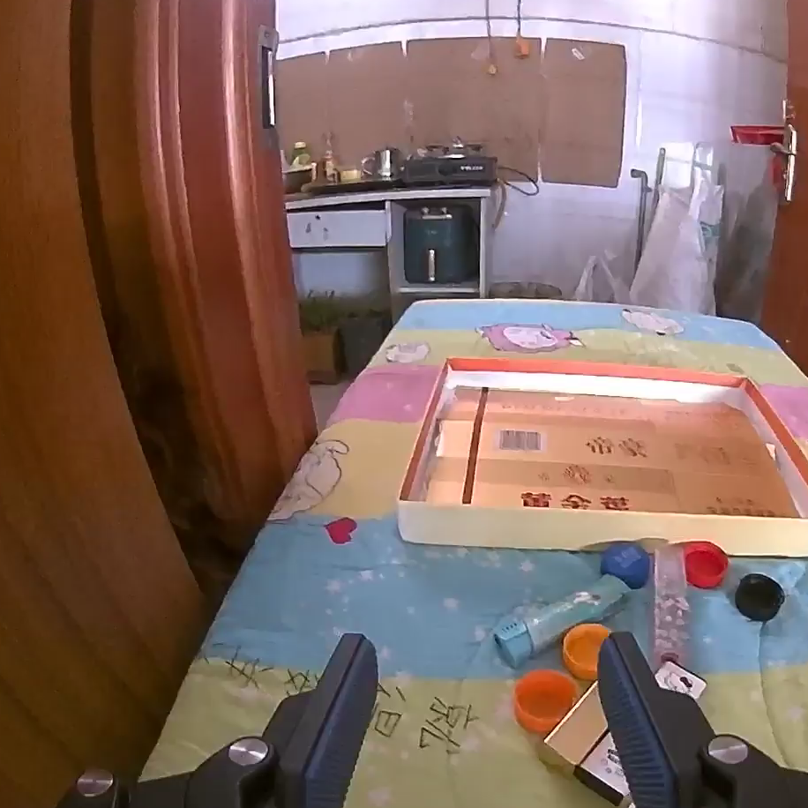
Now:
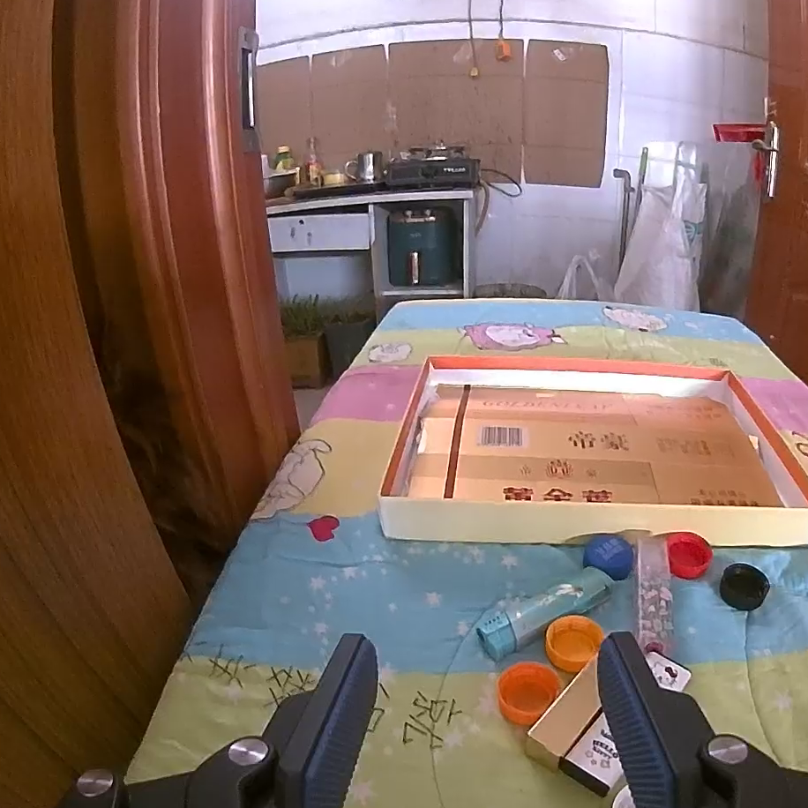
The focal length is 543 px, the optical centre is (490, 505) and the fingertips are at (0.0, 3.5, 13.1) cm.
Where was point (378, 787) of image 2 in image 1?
[396, 792]
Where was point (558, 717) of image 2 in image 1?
[575, 725]
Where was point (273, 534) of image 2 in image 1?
[290, 535]
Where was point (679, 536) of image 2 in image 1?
[696, 545]
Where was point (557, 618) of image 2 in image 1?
[574, 626]
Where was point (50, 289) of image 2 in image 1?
[68, 288]
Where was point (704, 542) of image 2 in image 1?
[720, 552]
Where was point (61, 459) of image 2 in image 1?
[79, 460]
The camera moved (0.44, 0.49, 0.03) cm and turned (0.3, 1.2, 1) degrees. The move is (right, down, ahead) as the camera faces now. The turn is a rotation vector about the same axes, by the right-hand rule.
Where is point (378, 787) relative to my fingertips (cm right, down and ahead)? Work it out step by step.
Same point in image 1: (396, 792)
Lens distortion: too large to triangulate
Depth by eye ≈ 20.9 cm
Right of the camera ≈ -4.8 cm
Down from the camera ≈ 12.2 cm
Offset = (right, down, depth) - fingertips = (-4.8, 12.2, 20.9) - (0.0, 3.5, 13.1) = (-4.8, 8.7, 7.8) cm
Would closing now pinch that exact spot? no
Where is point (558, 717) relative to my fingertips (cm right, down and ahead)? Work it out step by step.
Same point in image 1: (575, 725)
Lens distortion: small
With the camera's turn undone = (575, 725) rotated by (-0.3, -1.2, -1) degrees = (567, 726)
Parallax in x = 567 - 558 = 9 px, too small to triangulate
Depth by eye ≈ 22.6 cm
Right of the camera ≈ 3.0 cm
Down from the camera ≈ 9.4 cm
Offset = (right, down, depth) - fingertips = (3.0, 9.4, 22.6) - (0.0, 3.5, 13.1) = (3.0, 5.9, 9.5) cm
Would closing now pinch that exact spot? no
